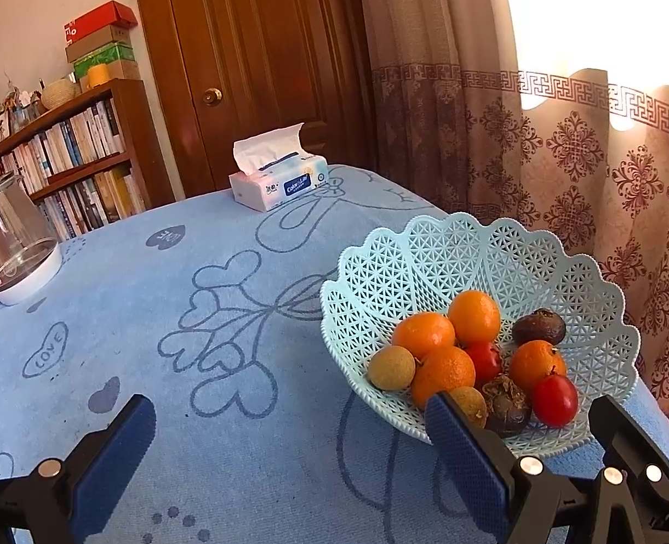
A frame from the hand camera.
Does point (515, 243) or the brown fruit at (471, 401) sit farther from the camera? Point (515, 243), I'd say.
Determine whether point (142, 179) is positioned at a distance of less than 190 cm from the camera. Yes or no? yes
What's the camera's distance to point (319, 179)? It's about 51.0 cm away.
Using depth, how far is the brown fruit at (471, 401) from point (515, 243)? About 17.2 cm apart.
